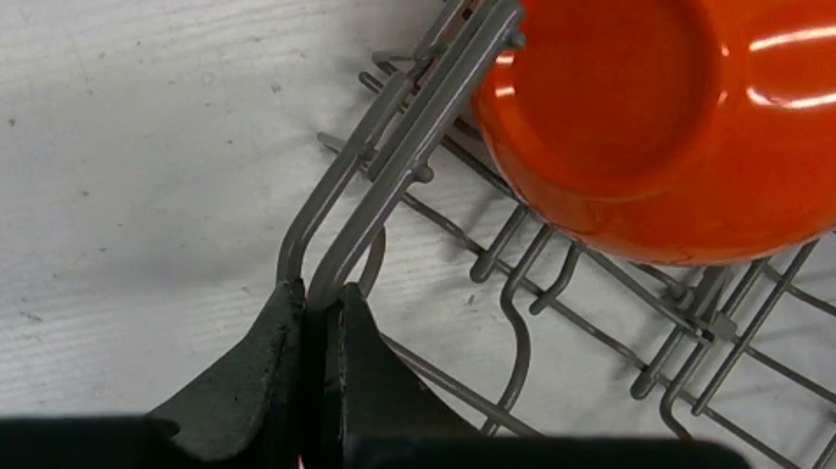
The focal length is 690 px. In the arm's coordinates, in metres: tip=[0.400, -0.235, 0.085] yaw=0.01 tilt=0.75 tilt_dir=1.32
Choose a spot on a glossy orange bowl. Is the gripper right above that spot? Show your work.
Glossy orange bowl: at (700, 104)
Spot straight below the gripper: (316, 328)
Gap right in the image ≈ 0.073 m
Gap up in the image ≈ 0.048 m
Image right, in the arm's axes = (cos(yaw), sin(yaw)) = (cos(0.01), sin(0.01)) = (1.000, 0.010)
Image up, in the arm's axes = (-sin(yaw), cos(yaw)) = (-0.010, 1.000)
Move = gap right · image right + gap up · image up = 0.073 · (1.000, 0.010) + 0.048 · (-0.010, 1.000) = (0.073, 0.049) m
Target = tip + move = (0.400, -0.235) + (0.073, 0.049) = (0.473, -0.186) m
Length of the move = √(0.073² + 0.049²) = 0.088 m
Lined up (within 0.02 m)? 0.088 ≥ 0.02, so no
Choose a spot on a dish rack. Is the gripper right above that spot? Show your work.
Dish rack: at (712, 310)
Spot straight below the gripper: (316, 328)
Gap right in the image ≈ 0.164 m
Gap up in the image ≈ -0.023 m (measured parallel to the ground, though from here the point appears above the landing spot)
Image right, in the arm's axes = (cos(yaw), sin(yaw)) = (cos(0.01), sin(0.01)) = (1.000, 0.010)
Image up, in the arm's axes = (-sin(yaw), cos(yaw)) = (-0.010, 1.000)
Move = gap right · image right + gap up · image up = 0.164 · (1.000, 0.010) + (-0.023) · (-0.010, 1.000) = (0.164, -0.021) m
Target = tip + move = (0.400, -0.235) + (0.164, -0.021) = (0.564, -0.256) m
Length of the move = √(0.164² + (-0.021)²) = 0.165 m
Lined up (within 0.02 m)? 0.165 ≥ 0.02, so no
